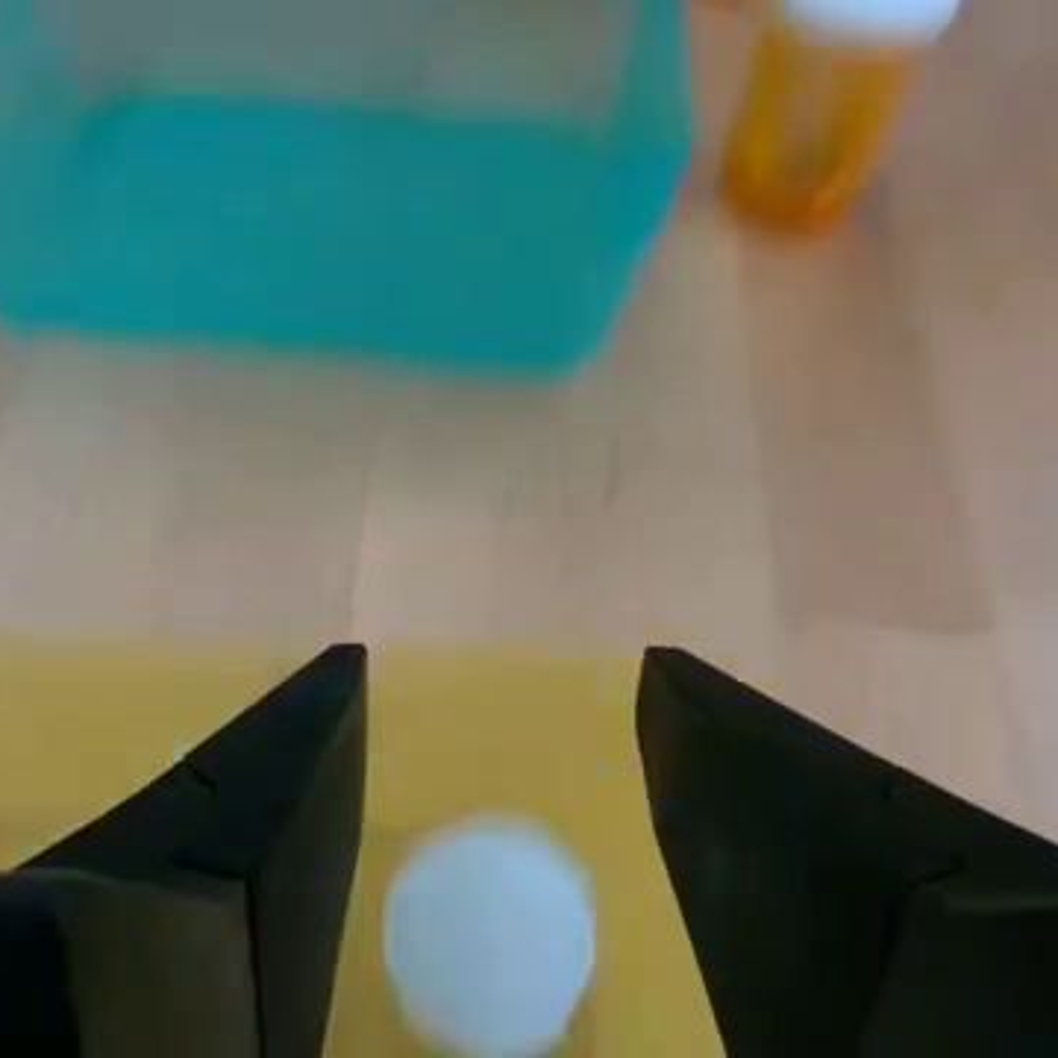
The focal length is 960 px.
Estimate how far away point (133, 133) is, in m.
0.297
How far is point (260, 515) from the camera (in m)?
0.225
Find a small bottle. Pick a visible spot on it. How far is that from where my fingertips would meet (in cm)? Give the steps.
Where the fingertips would meet: pixel (504, 707), depth ≈ 11.0 cm
Small bottle: pixel (841, 45), depth ≈ 22.6 cm
Forward = object depth − fingertip depth = 22.6 − 11.0 = 11.6 cm
Right of the fingertips ≈ 9.2 cm
Down from the fingertips ≈ -13.7 cm
Straight-line distance = √(forward² + right² + down²) = √(11.6² + 9.2² + (-13.7)²) = 20.2 cm
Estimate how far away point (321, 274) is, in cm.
22.6
